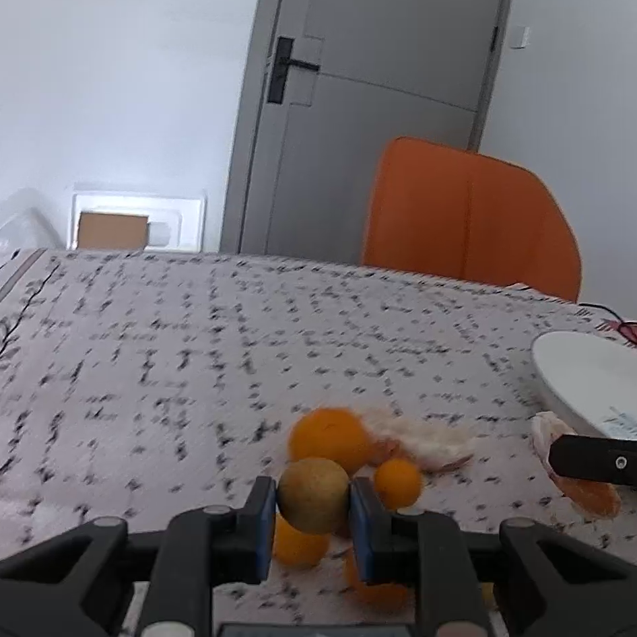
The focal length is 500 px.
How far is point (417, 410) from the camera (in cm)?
31.8
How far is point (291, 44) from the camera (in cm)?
138.2
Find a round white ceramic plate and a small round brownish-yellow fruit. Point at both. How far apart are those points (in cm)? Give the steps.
Round white ceramic plate: pixel (598, 384), depth ≈ 38.5 cm
Small round brownish-yellow fruit: pixel (314, 487), depth ≈ 13.5 cm
Offset across the image ≈ 24.6 cm
Depth offset = 38.5 - 13.5 = 25.0 cm
Straight-line distance = sqrt(offset across the image^2 + depth offset^2) = sqrt(24.6^2 + 25.0^2) = 35.1 cm
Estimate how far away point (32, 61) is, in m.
1.217
